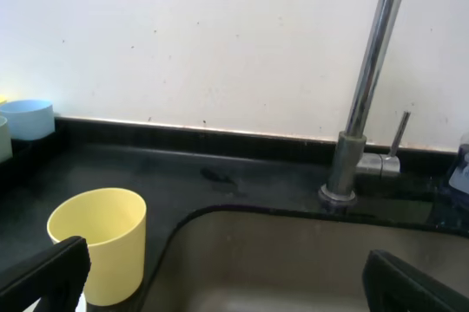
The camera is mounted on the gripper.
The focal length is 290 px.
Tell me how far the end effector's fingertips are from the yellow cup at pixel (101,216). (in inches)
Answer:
roughly 8.7in
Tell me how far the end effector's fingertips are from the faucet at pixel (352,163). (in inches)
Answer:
roughly 13.2in
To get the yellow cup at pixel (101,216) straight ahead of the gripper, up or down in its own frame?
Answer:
down
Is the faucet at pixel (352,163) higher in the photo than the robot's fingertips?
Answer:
yes
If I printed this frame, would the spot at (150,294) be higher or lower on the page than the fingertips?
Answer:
lower
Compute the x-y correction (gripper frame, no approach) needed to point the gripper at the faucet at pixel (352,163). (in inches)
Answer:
right 6.5in / down 4.4in
